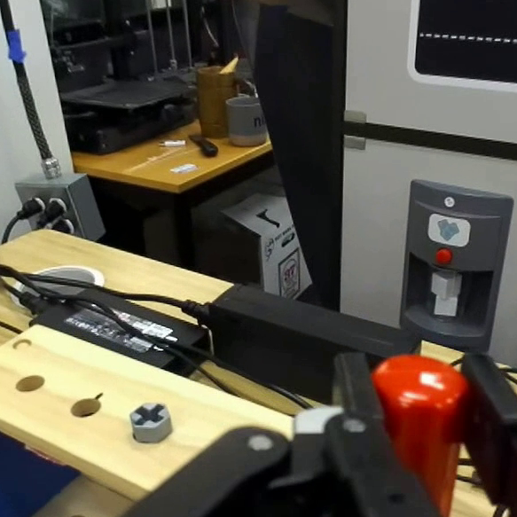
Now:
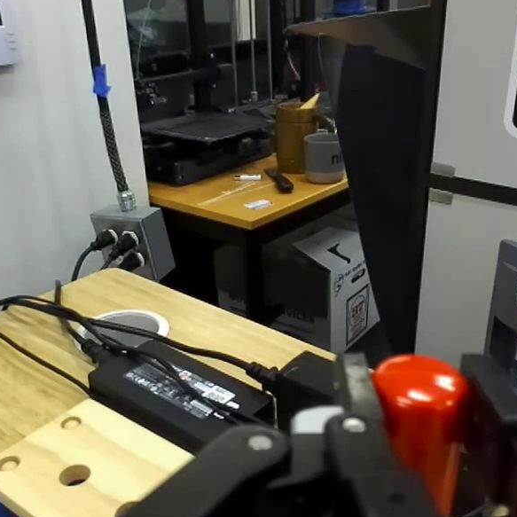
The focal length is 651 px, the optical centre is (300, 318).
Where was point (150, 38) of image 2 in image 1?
[61, 11]
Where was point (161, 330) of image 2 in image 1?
[97, 281]
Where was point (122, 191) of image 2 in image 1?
[46, 159]
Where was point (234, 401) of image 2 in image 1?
[172, 335]
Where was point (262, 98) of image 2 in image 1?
[181, 67]
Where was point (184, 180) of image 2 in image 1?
[108, 148]
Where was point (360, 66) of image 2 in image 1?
[273, 25]
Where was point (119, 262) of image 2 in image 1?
[48, 228]
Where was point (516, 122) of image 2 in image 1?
[418, 68]
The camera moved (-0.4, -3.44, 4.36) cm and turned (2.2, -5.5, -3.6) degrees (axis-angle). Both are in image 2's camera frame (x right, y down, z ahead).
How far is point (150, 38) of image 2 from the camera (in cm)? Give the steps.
Match in image 1: (61, 11)
Lens distortion: small
With the camera's turn undone = (61, 11) rotated by (-2.2, 5.5, 3.6) degrees = (151, 37)
Shift in x = 151 - 150 = 1 px, too small to triangulate
Depth by eye ≈ 164.0 cm
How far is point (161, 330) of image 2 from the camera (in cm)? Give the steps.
Match in image 1: (97, 281)
Lens distortion: small
With the camera's turn undone = (97, 281) rotated by (-2.2, 5.5, 3.6) degrees = (166, 296)
Shift in y = 296 - 330 = -34 px
Pixels from centre = 296 - 318 = -22 px
Depth = (focal length * move down - pixels from centre * move ahead) / shift = (651 * (-3.44) - (-22) * 4.36) / (-34) = (-2239.44 - (-95.92)) / (-34) = -2143.52 / (-34) = 63.0 cm
